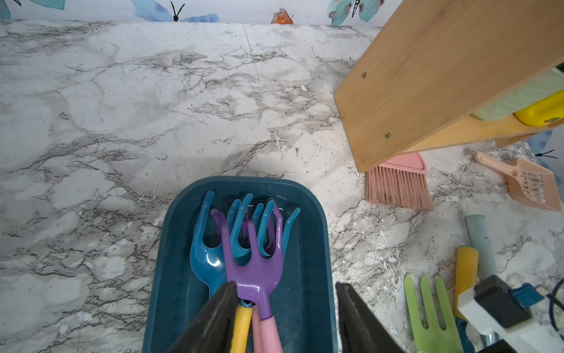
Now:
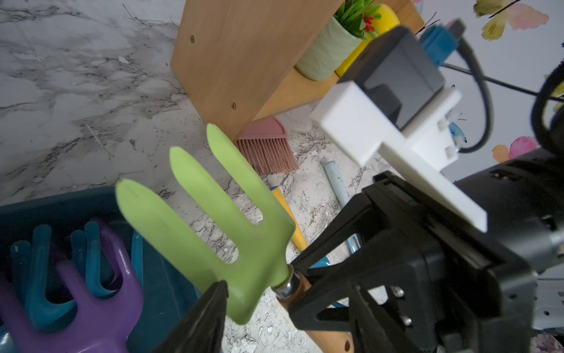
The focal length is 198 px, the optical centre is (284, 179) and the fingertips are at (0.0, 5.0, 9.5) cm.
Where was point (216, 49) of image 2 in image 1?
[386, 85]
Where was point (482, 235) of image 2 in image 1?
out of view
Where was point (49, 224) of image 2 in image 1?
[252, 194]
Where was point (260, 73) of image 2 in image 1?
[432, 111]
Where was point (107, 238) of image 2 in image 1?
[274, 216]
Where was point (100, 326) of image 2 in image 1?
[259, 276]
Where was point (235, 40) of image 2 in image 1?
[411, 79]
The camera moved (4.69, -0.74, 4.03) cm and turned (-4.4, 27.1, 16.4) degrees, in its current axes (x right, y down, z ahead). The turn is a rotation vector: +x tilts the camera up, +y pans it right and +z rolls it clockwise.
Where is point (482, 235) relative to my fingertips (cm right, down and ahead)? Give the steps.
In image 1: out of view, so can't triangulate
Depth ≈ 8.0 cm
Right of the camera ≈ 8.0 cm
Down from the camera ≈ 2.1 cm
From the fingertips = (right, down, depth) - fingertips = (8.0, 2.1, 8.0) - (0.0, 5.0, 9.5) = (8.0, -2.9, -1.5) cm
Would the fingertips close on that exact spot? no
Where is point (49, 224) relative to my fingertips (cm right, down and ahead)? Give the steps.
In image 1: (252, 194)
Lens distortion: small
Without the rotation = (252, 194) rotated by (4.4, -27.1, -16.4) degrees = (146, 206)
Parallax in x = 146 - 49 = 97 px
Pixels from centre = 146 - 284 = -138 px
Depth = (focal length * move right - pixels from centre * move ahead) / parallax = (198 * 4.69 - (-138) * 4.03) / 97 = (928.62 - (-556.14)) / 97 = 1484.76 / 97 = 15.3 cm
Right of the camera ≈ -18.2 cm
Down from the camera ≈ 3.2 cm
From the fingertips = (right, down, depth) - fingertips = (-18.2, 3.2, 15.3) - (0.0, 5.0, 9.5) = (-18.2, -1.8, 5.8) cm
Would the fingertips close on that exact spot? no
